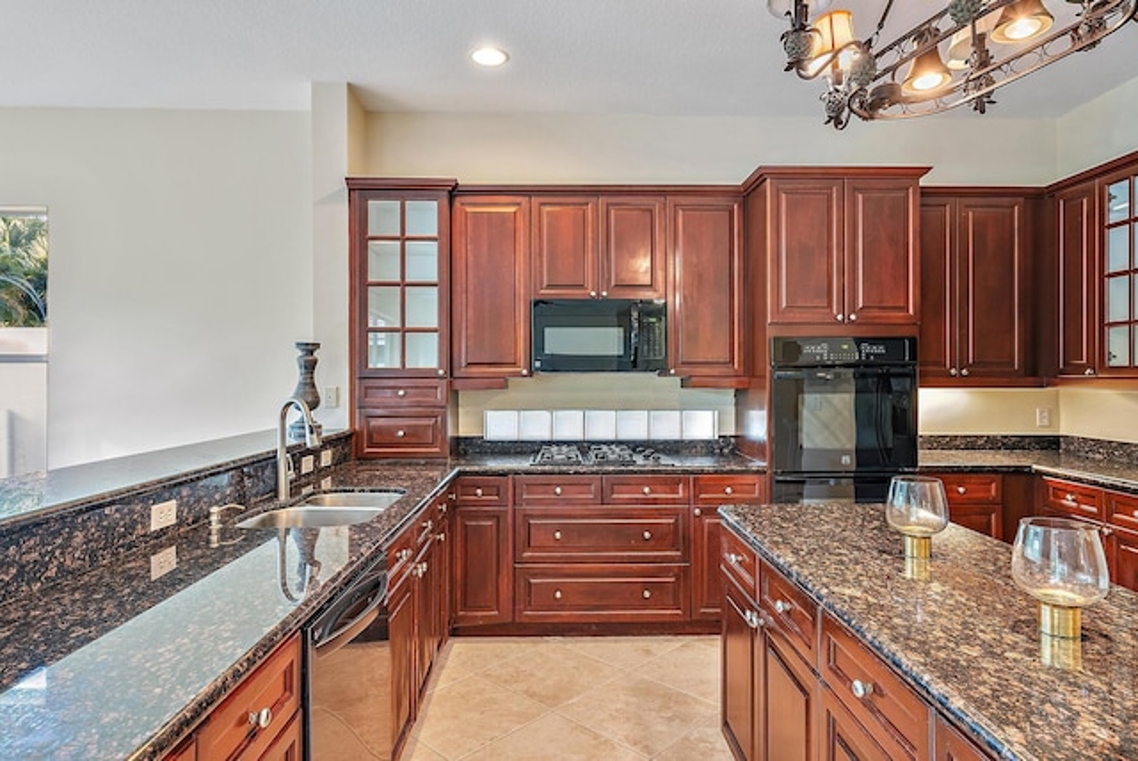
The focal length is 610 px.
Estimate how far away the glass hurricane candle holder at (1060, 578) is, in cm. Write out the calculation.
Edges: (1062, 517), (1062, 638)
Real span ≈ 20.8 cm
Apparent span = 638 − 517 = 121 px
Distance from the camera = focal length × real span ÷ apparent span = 610 × 20.8 ÷ 121 = 104.9 cm
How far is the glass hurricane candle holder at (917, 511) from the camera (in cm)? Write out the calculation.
Edges: (917, 474), (917, 558)
Real span ≈ 20.7 cm
Apparent span = 558 − 474 = 84 px
Distance from the camera = focal length × real span ÷ apparent span = 610 × 20.7 ÷ 84 = 150.3 cm
